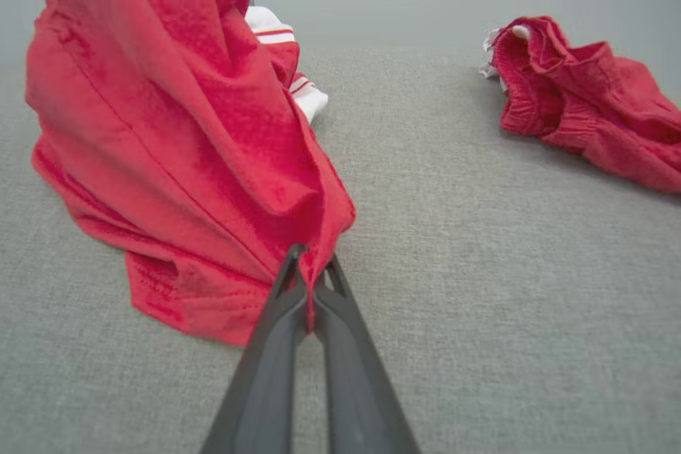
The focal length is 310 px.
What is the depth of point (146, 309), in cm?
14.0
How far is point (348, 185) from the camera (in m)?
0.18
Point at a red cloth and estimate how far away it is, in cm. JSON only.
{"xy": [181, 161], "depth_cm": 13.2}
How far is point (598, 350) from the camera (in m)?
0.12
